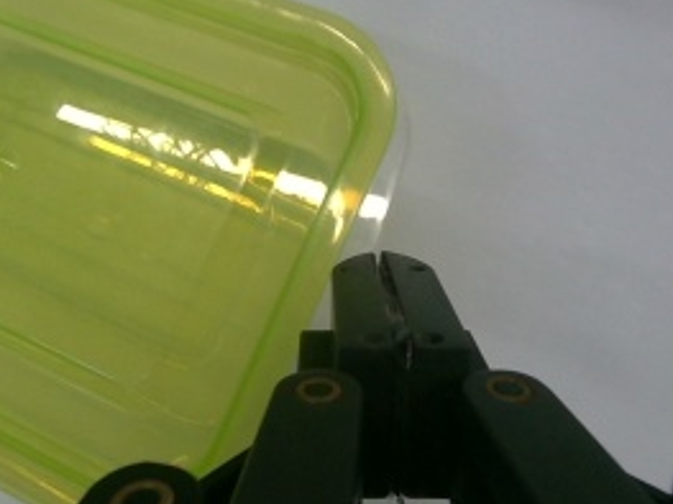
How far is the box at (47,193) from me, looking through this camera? 16.6 centimeters
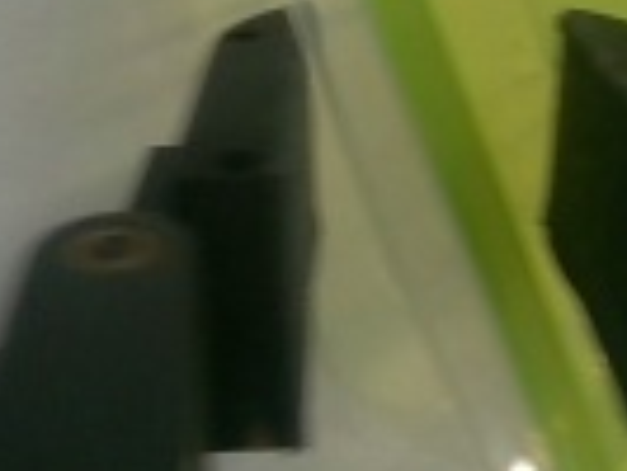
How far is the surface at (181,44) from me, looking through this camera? 13.4 centimeters
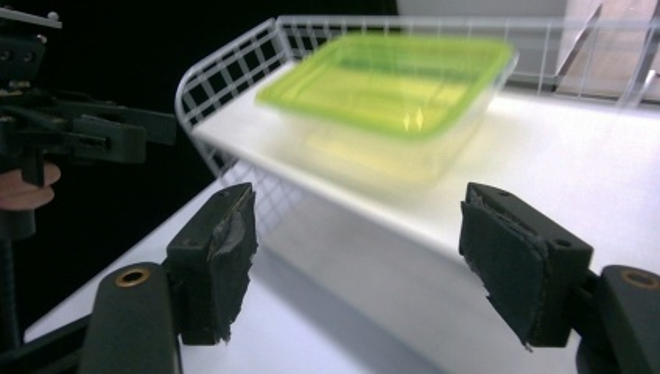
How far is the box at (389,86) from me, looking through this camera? 25.2 centimeters
